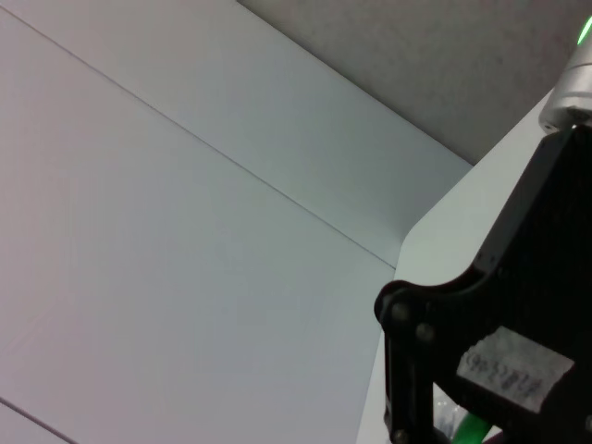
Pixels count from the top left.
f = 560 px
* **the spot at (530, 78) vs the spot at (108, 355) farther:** the spot at (530, 78)
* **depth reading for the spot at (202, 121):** 26.6 inches
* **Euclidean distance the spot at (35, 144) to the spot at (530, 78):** 24.8 inches
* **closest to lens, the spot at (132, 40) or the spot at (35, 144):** the spot at (35, 144)
